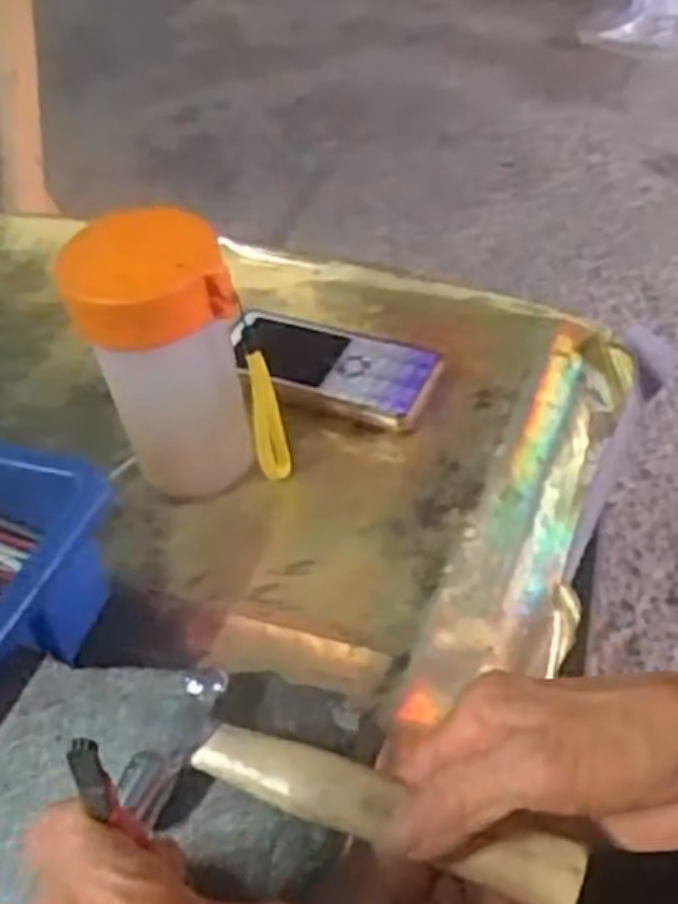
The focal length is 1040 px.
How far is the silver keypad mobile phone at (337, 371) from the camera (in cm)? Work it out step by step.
Edge pixels: (233, 345), (430, 395)
True size across the view ≈ 11.1 cm
Size in pixels = sqrt((430 - 233)^2 + (395 - 345)^2) = 203 px
Distance from the camera = focal length * true size / size in pixels = 1040 * 11.1 / 203 = 56.9 cm
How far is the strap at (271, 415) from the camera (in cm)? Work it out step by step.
Edge pixels: (252, 352), (278, 481)
True size across the view ≈ 6.4 cm
Size in pixels = sqrt((278 - 252)^2 + (481 - 352)^2) = 132 px
Distance from the camera = focal length * true size / size in pixels = 1040 * 6.4 / 132 = 50.4 cm
